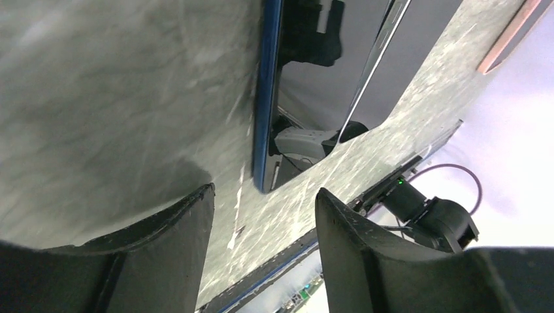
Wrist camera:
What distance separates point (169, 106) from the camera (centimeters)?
10.3 cm
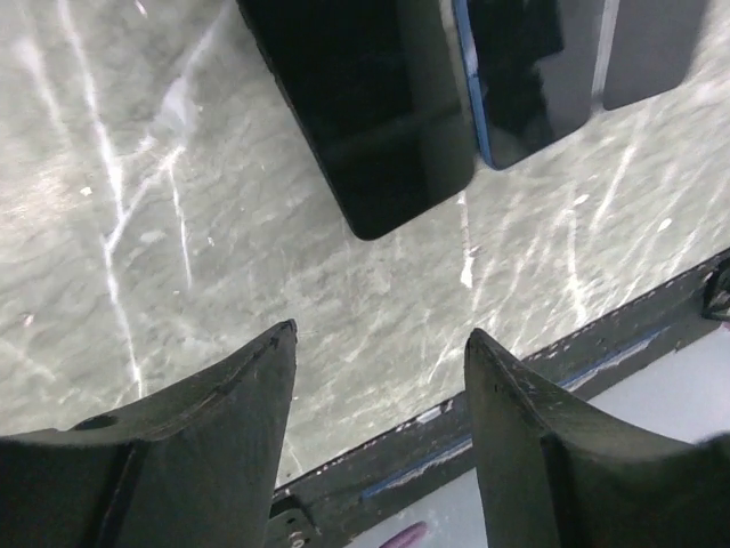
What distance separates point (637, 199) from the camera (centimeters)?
32.4 cm
